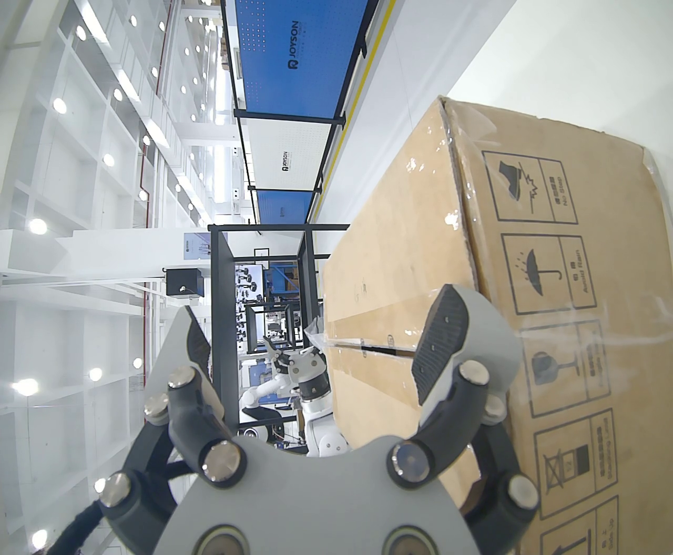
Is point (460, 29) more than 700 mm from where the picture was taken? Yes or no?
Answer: yes
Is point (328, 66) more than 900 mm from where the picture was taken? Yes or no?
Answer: yes
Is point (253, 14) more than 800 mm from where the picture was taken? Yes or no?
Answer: yes
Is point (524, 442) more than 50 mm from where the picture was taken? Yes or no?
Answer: yes
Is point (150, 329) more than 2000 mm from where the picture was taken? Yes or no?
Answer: yes
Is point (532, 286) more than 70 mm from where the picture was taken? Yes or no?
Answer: yes
